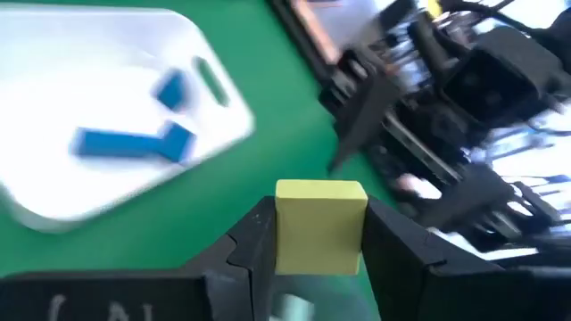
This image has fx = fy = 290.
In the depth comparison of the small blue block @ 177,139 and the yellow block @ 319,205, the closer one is the yellow block.
